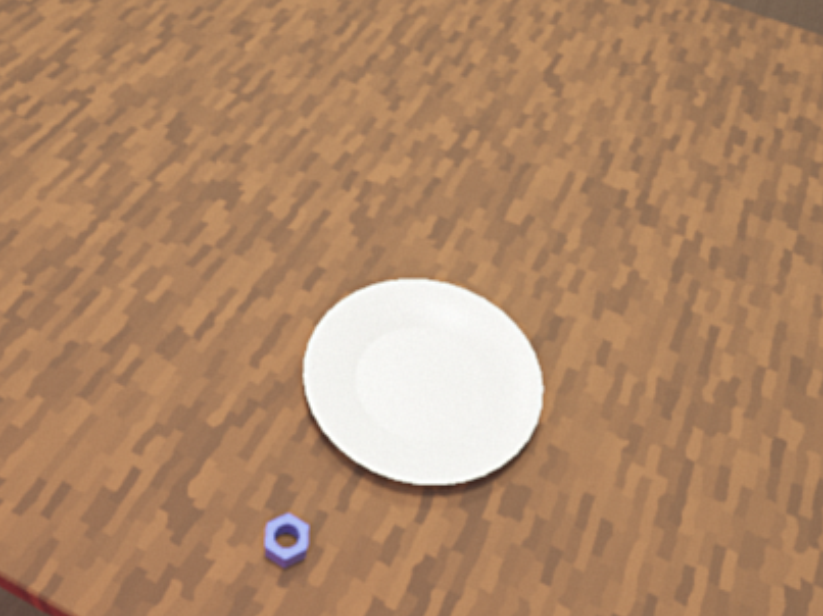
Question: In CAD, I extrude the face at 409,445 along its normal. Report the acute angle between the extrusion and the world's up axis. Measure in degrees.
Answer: 20 degrees

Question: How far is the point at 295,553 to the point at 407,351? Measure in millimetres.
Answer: 178 millimetres

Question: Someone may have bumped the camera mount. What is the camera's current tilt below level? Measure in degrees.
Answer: 52 degrees

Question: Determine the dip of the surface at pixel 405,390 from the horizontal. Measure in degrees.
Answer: 0 degrees

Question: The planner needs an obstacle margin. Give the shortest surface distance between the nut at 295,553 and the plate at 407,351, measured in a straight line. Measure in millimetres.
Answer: 55 millimetres

